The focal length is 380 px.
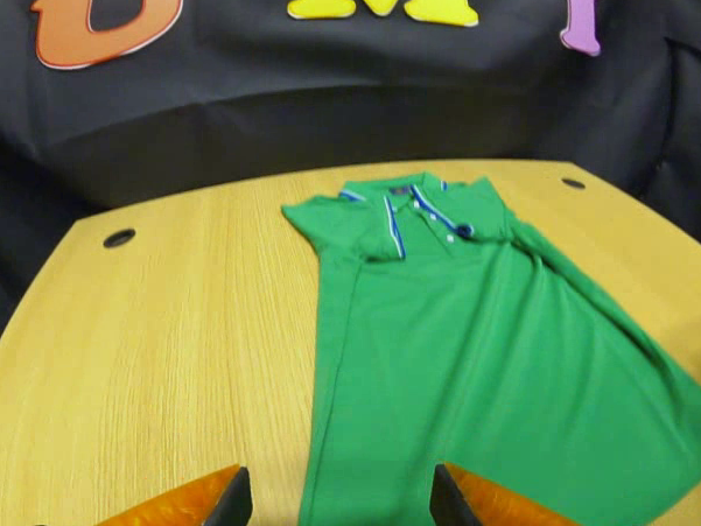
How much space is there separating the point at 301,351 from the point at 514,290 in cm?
20.5

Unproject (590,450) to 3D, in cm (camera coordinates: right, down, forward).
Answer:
(16.6, 13.4, 18.2)

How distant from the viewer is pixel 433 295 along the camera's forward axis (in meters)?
0.325

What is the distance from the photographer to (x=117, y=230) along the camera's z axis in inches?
19.52

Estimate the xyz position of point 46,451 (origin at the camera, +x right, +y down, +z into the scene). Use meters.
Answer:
(-0.243, 0.151, 0.181)

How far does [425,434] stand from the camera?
0.683ft

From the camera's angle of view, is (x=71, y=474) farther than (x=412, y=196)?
No

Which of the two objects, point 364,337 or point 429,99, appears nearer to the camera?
point 364,337

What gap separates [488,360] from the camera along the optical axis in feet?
0.841

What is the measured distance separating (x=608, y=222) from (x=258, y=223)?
0.524m

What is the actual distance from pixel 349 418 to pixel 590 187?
701mm

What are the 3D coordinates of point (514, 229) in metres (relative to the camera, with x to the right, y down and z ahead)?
(0.192, -0.052, 0.409)

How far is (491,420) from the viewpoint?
8.35 inches

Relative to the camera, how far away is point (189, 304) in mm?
332

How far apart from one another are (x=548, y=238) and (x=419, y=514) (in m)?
0.398

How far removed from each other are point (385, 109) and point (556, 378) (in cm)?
55.6

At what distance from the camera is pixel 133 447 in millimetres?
198

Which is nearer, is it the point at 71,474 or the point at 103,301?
the point at 71,474

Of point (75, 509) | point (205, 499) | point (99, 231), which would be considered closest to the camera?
point (205, 499)

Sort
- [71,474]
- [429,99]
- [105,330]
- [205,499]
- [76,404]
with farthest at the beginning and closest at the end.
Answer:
[429,99] → [105,330] → [76,404] → [71,474] → [205,499]

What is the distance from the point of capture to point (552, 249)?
0.370m

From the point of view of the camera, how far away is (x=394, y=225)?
1.405 feet

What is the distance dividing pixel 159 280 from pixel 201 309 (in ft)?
0.291
